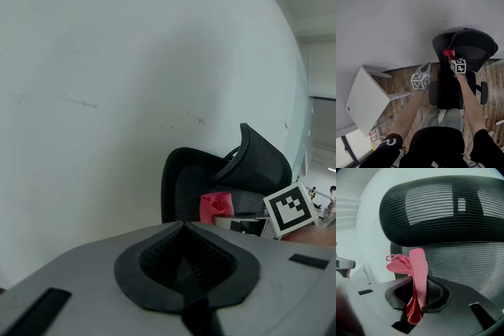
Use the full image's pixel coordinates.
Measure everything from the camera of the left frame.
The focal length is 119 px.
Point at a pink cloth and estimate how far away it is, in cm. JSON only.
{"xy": [214, 205], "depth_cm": 24.6}
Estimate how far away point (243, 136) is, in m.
0.233
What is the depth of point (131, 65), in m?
0.200
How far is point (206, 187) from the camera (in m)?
0.302
